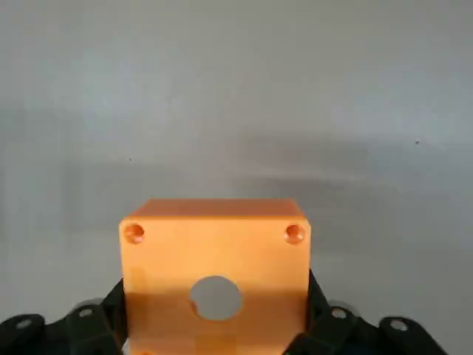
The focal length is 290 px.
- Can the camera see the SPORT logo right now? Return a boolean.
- false
- Give a pixel on the box, and its distance along the optical axis in inches. Answer "N/A" if you can't see it.
- (214, 245), 4.5 inches
